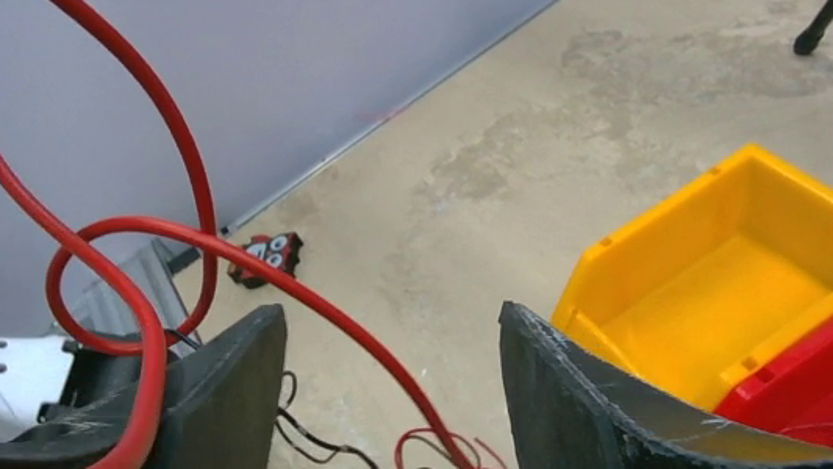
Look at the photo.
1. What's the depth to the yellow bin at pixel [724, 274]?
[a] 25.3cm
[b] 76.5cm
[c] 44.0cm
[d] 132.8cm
[c]
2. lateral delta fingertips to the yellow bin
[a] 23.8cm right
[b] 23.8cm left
[a]
